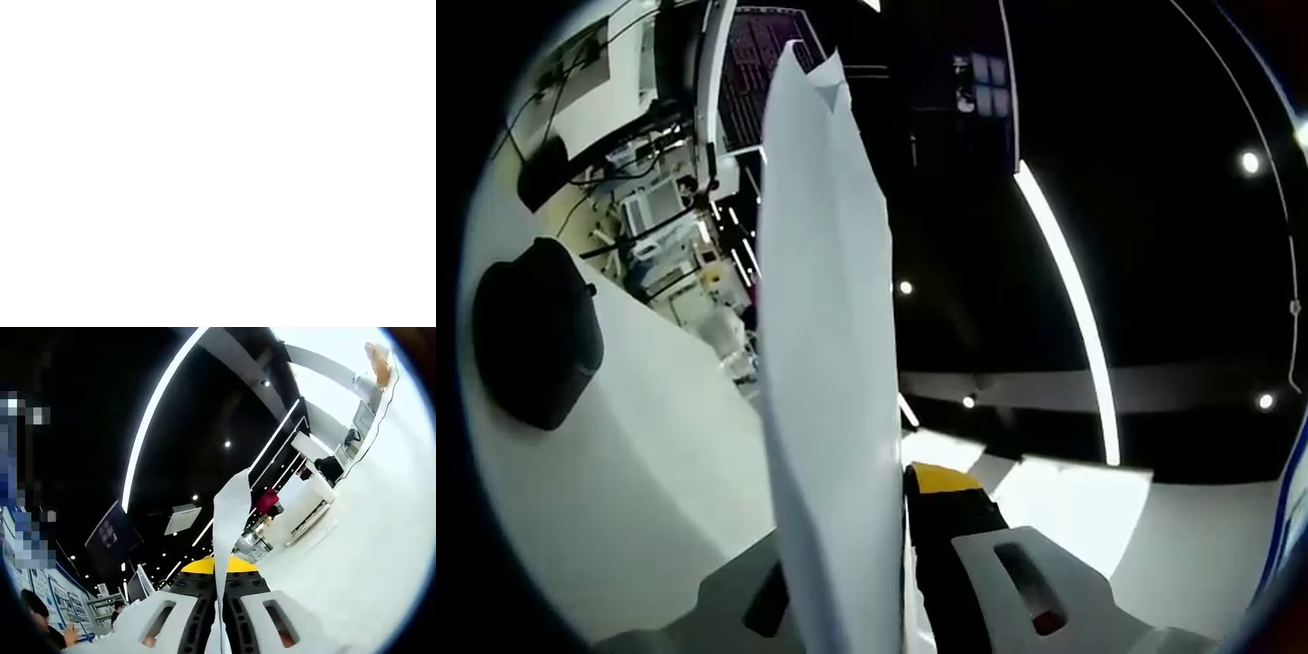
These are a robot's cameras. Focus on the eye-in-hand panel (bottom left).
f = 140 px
What's the camera depth reading for the spot at <115, 551>, in m? Use a full sentence.
Answer: From the look of it, the spot at <115, 551> is 0.72 m from the camera.
Compute the depth of the spot at <134, 495> in camera coordinates. Report lengths in m. Use a full sentence.
Answer: The distance from the camera to the spot at <134, 495> is 2.45 m.
Tell me how far into the scene the spot at <305, 426> sits, measured from the camera. Report lengths in m. Use a full sentence.
Answer: In camera coordinates, the spot at <305, 426> has a depth of 4.66 m.
Which is closer: the spot at <309, 578>, the spot at <235, 411>? Use a full sentence.
Answer: Weighing the spot at <309, 578> against the spot at <235, 411> for camera distance, the nearer is the spot at <309, 578>.
Camera-to-spot at <151, 388> range, in m? Tell me briefly.
Answer: The depth of the spot at <151, 388> is 1.40 m.
